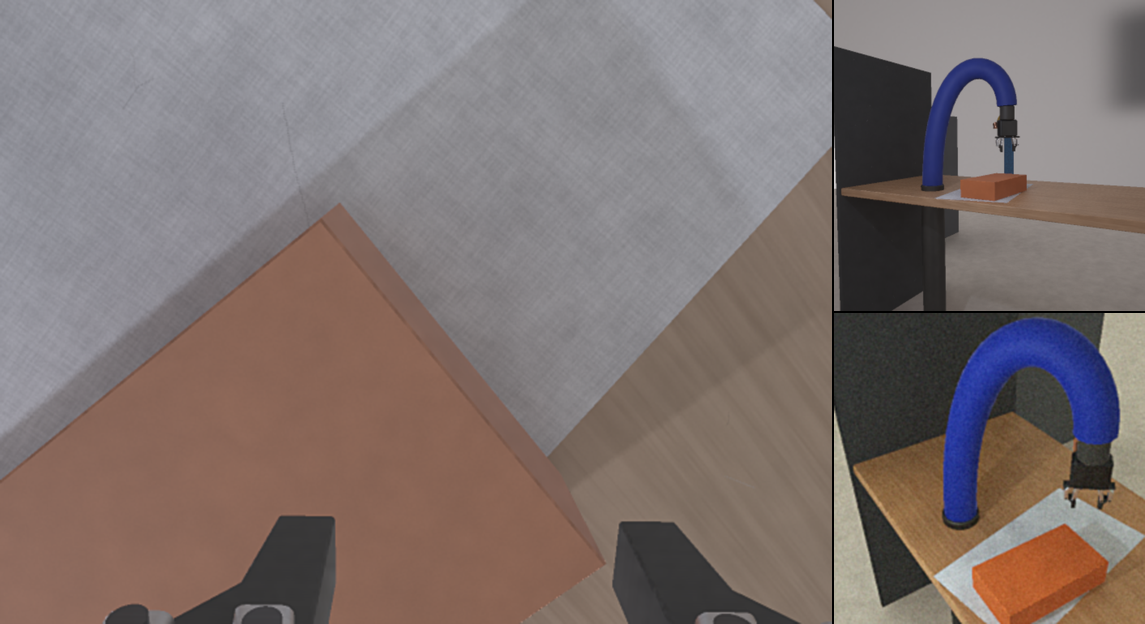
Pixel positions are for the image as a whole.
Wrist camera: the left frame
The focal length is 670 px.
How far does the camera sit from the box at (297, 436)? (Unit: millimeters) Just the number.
188
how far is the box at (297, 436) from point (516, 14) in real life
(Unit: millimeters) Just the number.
153
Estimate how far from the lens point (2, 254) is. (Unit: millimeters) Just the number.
234
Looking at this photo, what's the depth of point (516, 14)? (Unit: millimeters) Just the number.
220
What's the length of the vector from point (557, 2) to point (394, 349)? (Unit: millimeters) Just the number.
129
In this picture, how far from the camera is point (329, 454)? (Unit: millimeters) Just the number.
190
